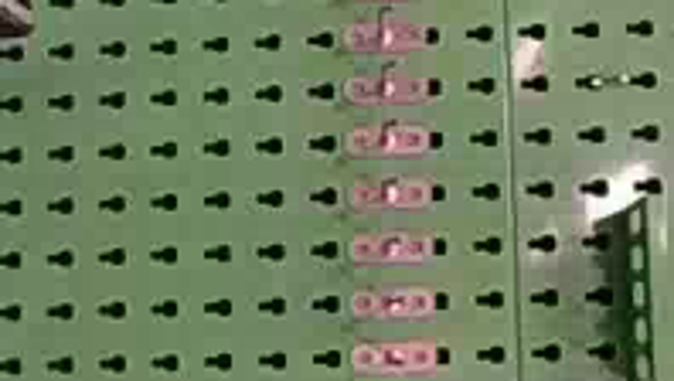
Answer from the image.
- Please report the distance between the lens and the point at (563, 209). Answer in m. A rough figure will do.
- About 0.67 m from the camera.
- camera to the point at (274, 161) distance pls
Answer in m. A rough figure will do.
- Looks like 0.70 m.
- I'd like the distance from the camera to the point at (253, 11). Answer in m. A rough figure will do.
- About 0.73 m.
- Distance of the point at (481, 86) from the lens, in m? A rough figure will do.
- I'd say 0.71 m.
